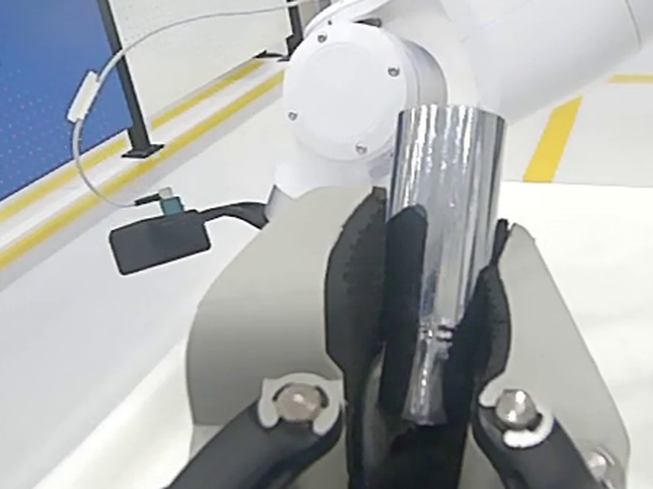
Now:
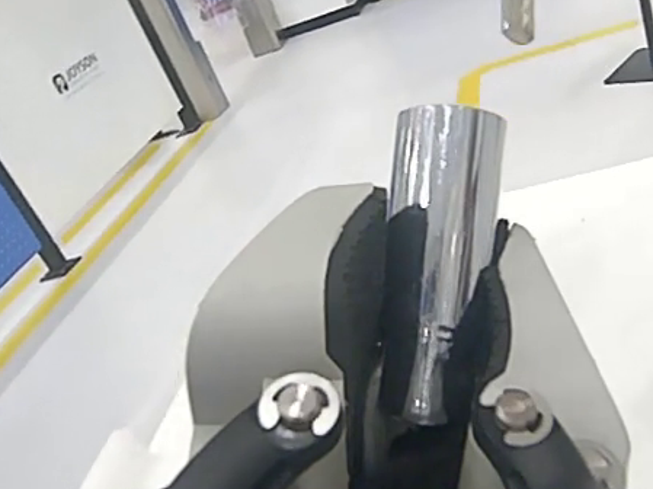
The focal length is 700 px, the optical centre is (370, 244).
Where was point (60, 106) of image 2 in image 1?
[184, 0]
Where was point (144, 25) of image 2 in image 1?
out of view
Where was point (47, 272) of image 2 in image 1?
[130, 150]
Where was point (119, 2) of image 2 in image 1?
out of view
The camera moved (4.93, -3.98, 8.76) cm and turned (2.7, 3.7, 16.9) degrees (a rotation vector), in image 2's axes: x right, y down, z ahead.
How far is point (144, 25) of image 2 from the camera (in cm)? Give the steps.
Same point in image 1: out of view, so can't triangulate
Depth by eye ≈ 384.8 cm
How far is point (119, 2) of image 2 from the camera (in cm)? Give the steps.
Same point in image 1: out of view, so can't triangulate
Depth by eye ≈ 362.1 cm
